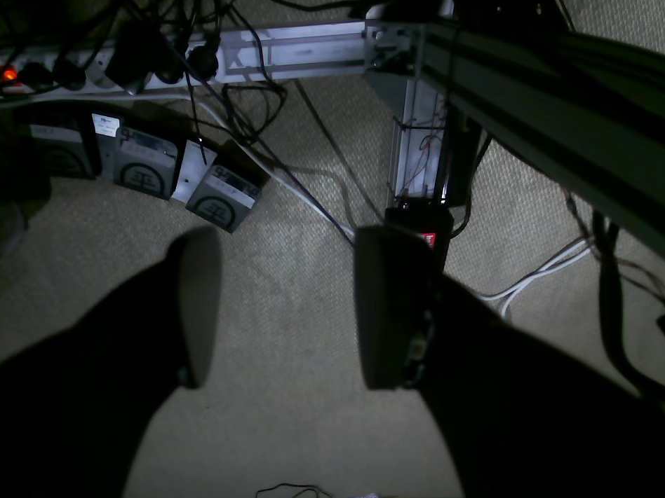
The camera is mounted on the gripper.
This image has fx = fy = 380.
pixel (335, 308) to the frame post located at (420, 137) depth separation	11.0 inches
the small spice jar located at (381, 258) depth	can't see any small spice jar
depth at pixel (190, 33)	16.9 inches
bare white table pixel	can't see any bare white table
